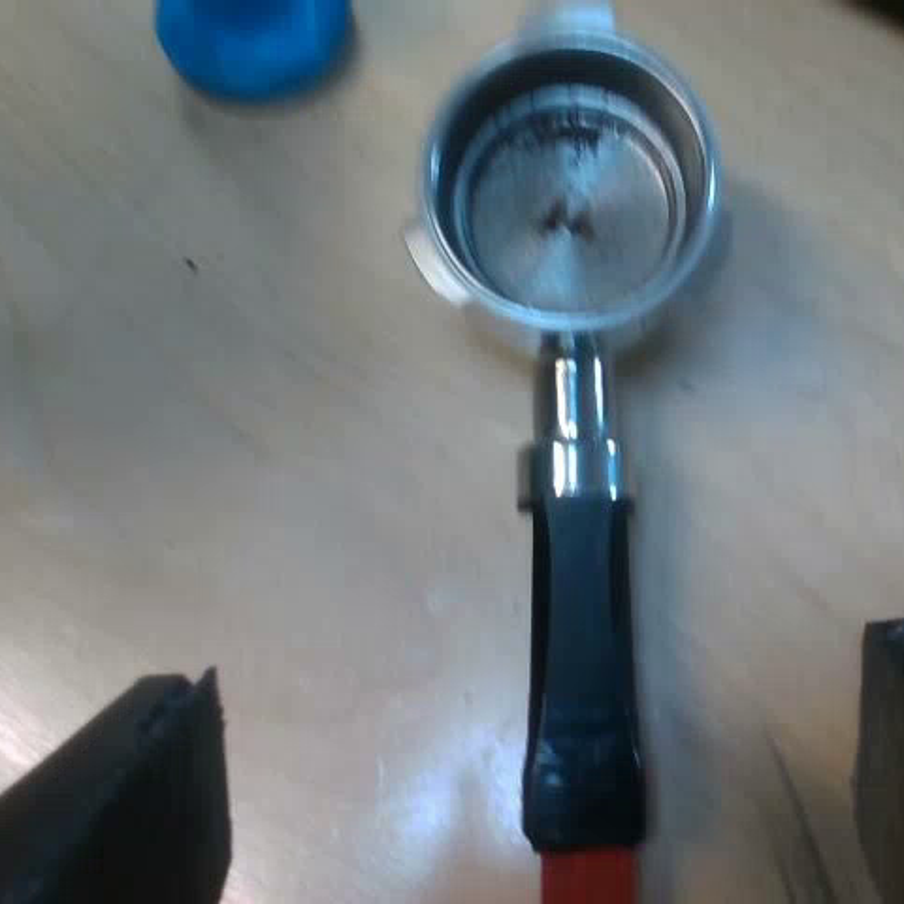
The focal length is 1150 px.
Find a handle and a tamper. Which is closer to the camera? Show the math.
Handle: pixel (581, 660), depth ≈ 23.9 cm
Tamper: pixel (251, 40), depth ≈ 29.0 cm
Depths: 23.9 < 29.0
Closer: handle
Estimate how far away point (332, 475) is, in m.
0.28
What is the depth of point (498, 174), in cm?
24.2
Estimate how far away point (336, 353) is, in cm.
28.9
